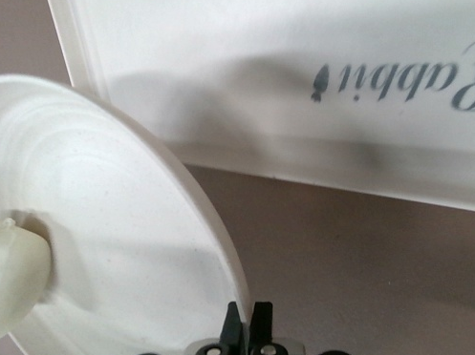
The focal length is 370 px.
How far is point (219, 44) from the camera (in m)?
0.194
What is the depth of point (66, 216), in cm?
19.8
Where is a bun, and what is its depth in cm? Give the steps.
Pixel: (0, 277)
Edge pixels: (9, 218), (9, 331)
Span in pixels = 331 - 218 = 113 px
Real span ≈ 6.3 cm
Depth = focal length · real span / span in pixels = 370 · 6.3 / 113 = 20.6 cm
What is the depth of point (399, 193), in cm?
16.0
